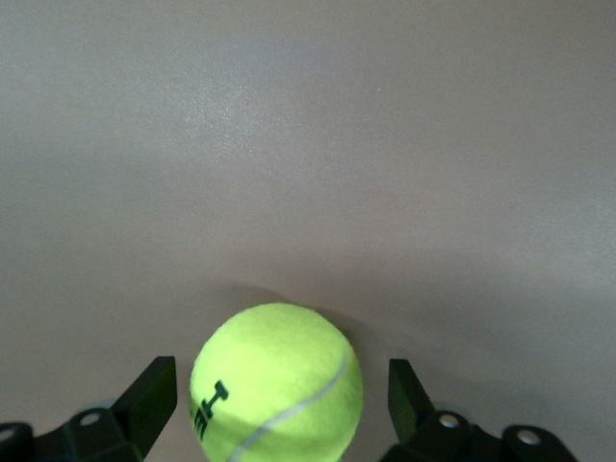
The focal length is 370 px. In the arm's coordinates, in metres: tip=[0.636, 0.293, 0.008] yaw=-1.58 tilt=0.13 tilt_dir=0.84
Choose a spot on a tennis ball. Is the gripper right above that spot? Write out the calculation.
Tennis ball: pixel (276, 389)
Going straight down, the gripper lands at: (285, 368)
Error right in the picture ≈ 0.004 m
Error up in the picture ≈ 0.010 m (measured in the arm's xy plane; from this camera angle, the point appears below the landing spot)
Picture right, in the arm's axes = (cos(yaw), sin(yaw)) = (cos(-1.58), sin(-1.58)) = (-0.009, -1.000)
Picture up, in the arm's axes = (-sin(yaw), cos(yaw)) = (1.000, -0.009)
Move = error right · picture right + error up · picture up = 0.004 · (-0.009, -1.000) + 0.010 · (1.000, -0.009) = (0.010, -0.004) m
New position = tip + move = (0.636, 0.293) + (0.010, -0.004) = (0.646, 0.289) m
Distance to move = √(0.010² + (-0.004)²) = 0.011 m
Lined up (within 0.02 m)? 0.011 < 0.02, so yes
